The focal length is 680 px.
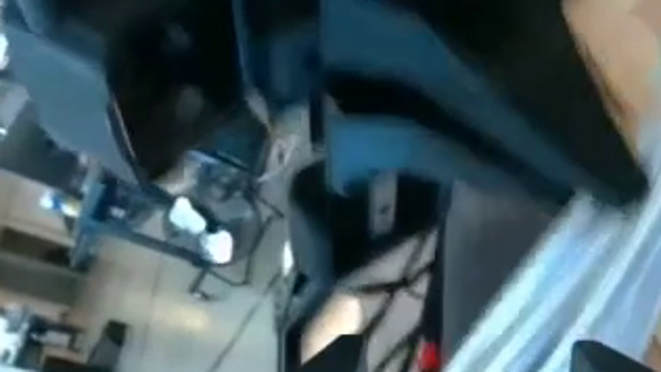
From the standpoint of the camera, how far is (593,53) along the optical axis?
0.430m

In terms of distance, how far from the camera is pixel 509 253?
364 mm

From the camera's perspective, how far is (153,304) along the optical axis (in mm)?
4810

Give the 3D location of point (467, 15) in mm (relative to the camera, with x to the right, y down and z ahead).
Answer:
(31, -38, 154)

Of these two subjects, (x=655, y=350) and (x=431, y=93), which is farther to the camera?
(x=655, y=350)

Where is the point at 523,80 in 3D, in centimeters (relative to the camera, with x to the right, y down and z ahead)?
(4.2, -2.3, 14.5)

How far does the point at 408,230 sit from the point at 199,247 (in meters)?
3.979

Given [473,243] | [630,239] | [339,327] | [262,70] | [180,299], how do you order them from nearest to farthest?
[630,239] < [262,70] < [473,243] < [339,327] < [180,299]

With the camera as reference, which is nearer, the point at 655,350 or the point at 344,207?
the point at 344,207

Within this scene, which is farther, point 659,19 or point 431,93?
point 659,19

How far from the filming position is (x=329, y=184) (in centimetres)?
19.2

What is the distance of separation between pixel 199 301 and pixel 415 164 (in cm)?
457.0

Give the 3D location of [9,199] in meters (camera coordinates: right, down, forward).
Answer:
(-2.060, 0.102, 4.643)

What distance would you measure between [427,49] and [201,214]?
156.18 inches

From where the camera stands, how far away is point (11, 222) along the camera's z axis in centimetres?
464.7

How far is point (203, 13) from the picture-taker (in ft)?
0.551

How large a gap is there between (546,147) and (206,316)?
14.635 ft

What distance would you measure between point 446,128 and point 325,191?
0.056 meters

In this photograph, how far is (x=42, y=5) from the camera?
0.145 metres

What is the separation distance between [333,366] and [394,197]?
13.9 centimetres

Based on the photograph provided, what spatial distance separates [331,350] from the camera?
0.100 metres

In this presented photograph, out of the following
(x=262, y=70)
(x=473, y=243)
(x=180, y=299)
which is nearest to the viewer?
(x=262, y=70)

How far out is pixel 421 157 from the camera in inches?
6.75
